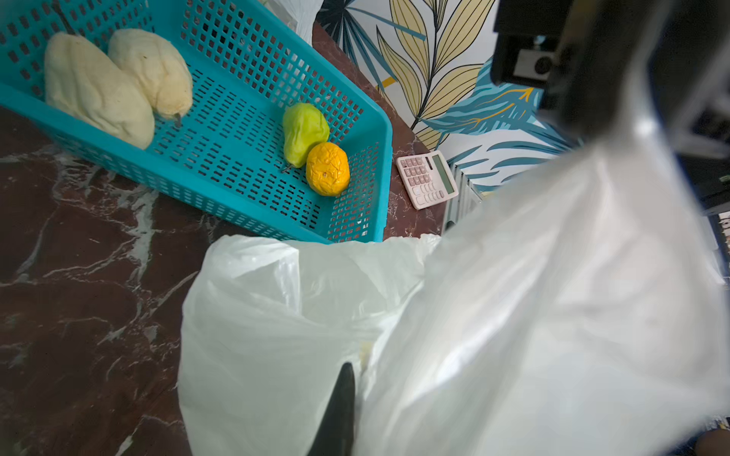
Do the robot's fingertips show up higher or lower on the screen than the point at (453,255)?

Lower

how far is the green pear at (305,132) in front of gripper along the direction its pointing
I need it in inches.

Around 12.7 in

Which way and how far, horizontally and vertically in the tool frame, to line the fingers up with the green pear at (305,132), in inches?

Left by 3.3 in; up by 1.4 in

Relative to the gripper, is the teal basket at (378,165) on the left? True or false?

False

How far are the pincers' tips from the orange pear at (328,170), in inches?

Around 12.1 in

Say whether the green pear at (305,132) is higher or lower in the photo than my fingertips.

Higher

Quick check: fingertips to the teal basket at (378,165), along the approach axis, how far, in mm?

Around 315 mm

